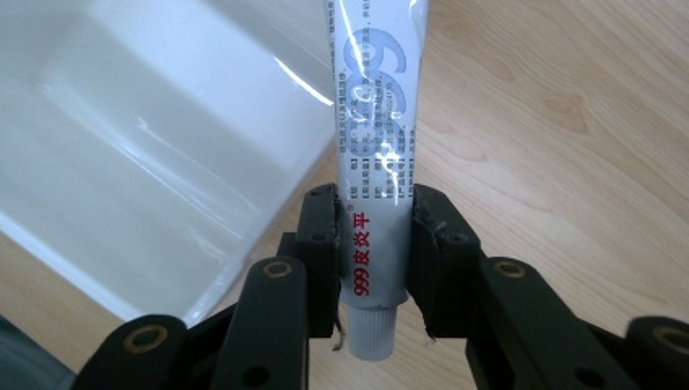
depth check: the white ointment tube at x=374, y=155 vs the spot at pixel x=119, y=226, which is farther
The spot at pixel x=119, y=226, I'd say.
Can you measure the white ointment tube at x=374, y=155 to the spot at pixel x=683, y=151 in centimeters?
30.1 cm or so.
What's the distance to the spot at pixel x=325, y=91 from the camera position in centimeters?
Maybe 26.9 cm.
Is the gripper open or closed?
Closed around a tube.
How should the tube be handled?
Hold it gently so that its contents aren't squeezed out.
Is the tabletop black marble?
No, it's light wood grain.
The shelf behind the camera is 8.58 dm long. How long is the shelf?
8.58 dm
